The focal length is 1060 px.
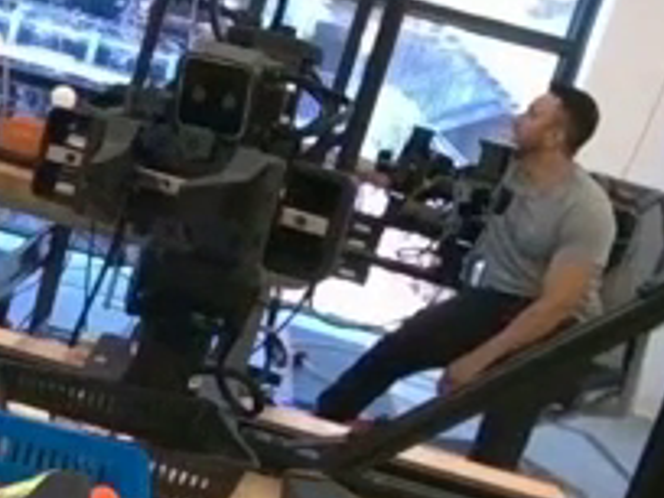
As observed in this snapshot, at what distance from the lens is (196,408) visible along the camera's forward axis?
0.691 meters

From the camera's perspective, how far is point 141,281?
2.402 feet

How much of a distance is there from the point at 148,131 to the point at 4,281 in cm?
208.6

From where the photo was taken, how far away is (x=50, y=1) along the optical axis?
12.849 feet

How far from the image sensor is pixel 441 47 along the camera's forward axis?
4.154 meters

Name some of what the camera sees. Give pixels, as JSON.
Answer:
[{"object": "person", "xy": [541, 235]}]

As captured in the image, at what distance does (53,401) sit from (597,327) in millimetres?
372

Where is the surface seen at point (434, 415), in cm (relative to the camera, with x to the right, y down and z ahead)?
(6.8, 11.8, 76.9)

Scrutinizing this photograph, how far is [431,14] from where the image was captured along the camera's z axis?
414.4cm

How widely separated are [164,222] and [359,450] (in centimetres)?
26.8

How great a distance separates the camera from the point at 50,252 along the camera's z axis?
9.475 ft

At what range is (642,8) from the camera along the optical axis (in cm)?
411.6

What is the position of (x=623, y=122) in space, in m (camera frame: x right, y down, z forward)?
(0.997, -0.439, 4.128)

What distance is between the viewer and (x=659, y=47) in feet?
13.526
